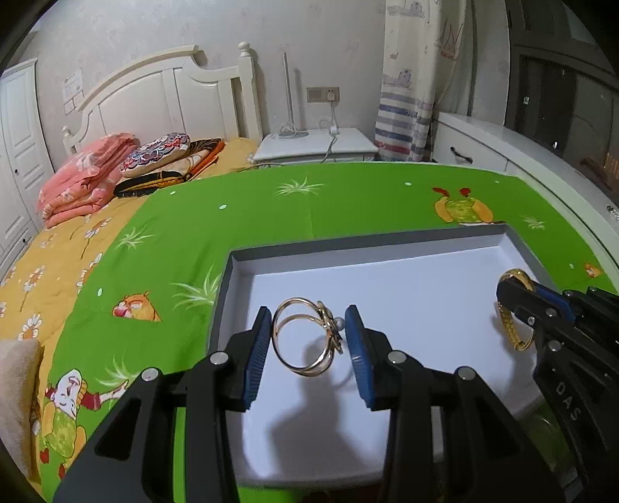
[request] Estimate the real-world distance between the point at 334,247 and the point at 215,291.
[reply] 0.113 m
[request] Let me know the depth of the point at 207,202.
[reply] 0.330 m
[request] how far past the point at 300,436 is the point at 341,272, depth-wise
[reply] 0.092 m
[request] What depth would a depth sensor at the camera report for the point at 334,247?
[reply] 0.198 m
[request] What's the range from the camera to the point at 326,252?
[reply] 0.200 m
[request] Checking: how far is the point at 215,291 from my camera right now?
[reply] 0.203 m
